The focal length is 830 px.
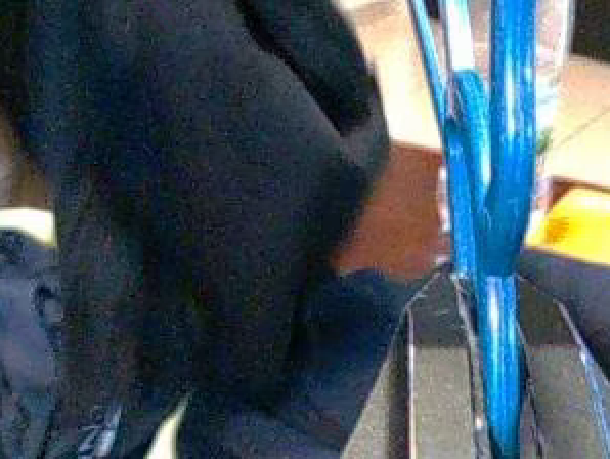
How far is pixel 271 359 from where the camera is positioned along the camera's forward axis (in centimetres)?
21.9

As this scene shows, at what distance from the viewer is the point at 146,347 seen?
22.8 centimetres

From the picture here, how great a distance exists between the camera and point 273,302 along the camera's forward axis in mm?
212

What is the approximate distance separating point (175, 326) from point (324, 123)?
70 millimetres

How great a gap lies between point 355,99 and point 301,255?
0.041m

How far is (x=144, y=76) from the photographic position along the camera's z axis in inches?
7.42

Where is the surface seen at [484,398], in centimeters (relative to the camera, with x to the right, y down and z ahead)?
(1.8, 1.7, 8.1)

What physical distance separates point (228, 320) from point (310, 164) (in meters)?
0.048

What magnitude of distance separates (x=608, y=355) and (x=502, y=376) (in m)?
0.142

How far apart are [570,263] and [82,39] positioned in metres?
0.156

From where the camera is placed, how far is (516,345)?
8.6 centimetres

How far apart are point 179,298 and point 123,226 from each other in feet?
0.079

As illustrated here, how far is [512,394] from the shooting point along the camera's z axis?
0.083 m

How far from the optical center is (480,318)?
90 millimetres

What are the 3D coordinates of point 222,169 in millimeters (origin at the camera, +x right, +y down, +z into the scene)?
(-19, -15, 196)

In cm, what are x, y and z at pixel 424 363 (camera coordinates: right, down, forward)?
(1.2, 1.4, 8.5)

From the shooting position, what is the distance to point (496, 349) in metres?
0.086

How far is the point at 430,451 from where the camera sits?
76mm
